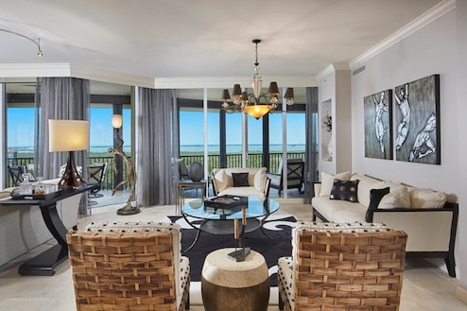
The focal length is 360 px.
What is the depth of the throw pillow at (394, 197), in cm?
366.2
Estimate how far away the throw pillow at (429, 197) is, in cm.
361.7
